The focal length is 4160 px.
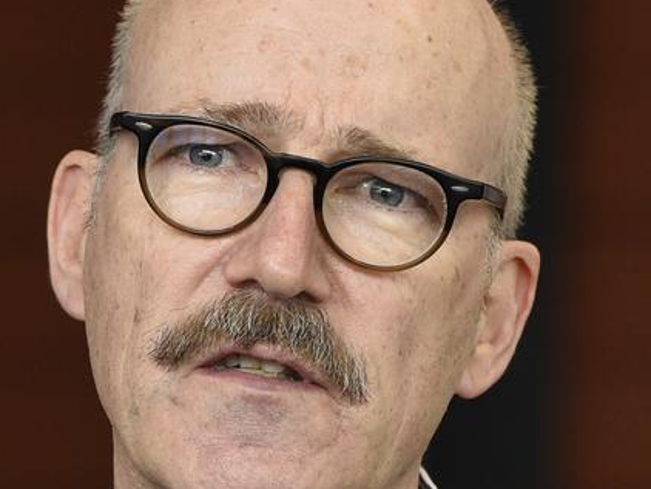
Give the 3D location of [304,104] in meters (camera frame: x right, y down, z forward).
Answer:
(-0.02, -0.16, 4.66)

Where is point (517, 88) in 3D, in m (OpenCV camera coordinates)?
(0.24, -0.20, 5.21)

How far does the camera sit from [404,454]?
15.7 feet

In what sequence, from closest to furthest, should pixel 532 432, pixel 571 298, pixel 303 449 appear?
pixel 303 449 → pixel 532 432 → pixel 571 298

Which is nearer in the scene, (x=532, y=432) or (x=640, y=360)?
(x=532, y=432)

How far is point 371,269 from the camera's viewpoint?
463 centimetres

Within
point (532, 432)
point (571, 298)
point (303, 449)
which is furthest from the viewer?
point (571, 298)

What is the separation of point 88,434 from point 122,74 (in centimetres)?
698

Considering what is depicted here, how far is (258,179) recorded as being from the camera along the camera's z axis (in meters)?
4.64

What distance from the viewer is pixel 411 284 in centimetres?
471

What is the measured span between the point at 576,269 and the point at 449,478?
248cm

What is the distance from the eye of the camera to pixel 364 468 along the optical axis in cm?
467

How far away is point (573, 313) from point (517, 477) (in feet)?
6.90

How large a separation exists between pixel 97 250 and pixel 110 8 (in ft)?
23.2

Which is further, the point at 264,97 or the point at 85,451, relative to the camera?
the point at 85,451

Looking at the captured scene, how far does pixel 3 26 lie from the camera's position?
12.1m

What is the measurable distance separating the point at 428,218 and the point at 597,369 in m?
6.75

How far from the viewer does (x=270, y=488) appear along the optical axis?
4517mm

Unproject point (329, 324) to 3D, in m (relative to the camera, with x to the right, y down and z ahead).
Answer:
(0.00, 0.09, 4.56)

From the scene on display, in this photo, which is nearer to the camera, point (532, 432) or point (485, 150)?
point (485, 150)

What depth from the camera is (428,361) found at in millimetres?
4809

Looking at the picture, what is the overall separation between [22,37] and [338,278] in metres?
7.56

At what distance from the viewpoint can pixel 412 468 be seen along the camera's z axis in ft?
16.1
